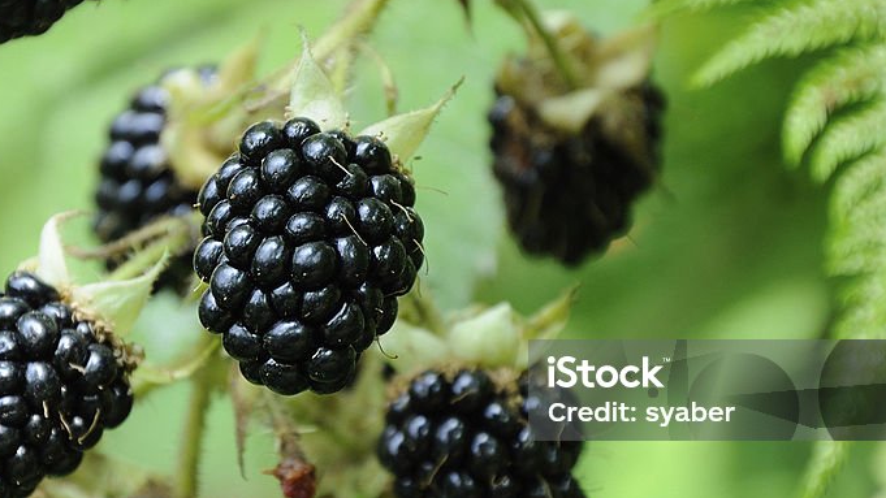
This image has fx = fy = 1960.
Q: Work out how far the green sepal near (409,128) is from the camera's viewpoint. Use centimetres.
A: 17.0 centimeters
Q: In this picture, how far from the camera is the blackberry near (306,254)? Use centimetres.
A: 15.2 centimeters
Q: Which has the larger distance to the camera, pixel (275,146) or pixel (426,81)?
A: pixel (426,81)
Q: Distance of pixel (457,382) from the lens? Use centimetres.
A: 17.9 centimeters
Q: From this vantage point, how far off is pixel (42,5)? Use centimetres.
A: 17.1 centimeters
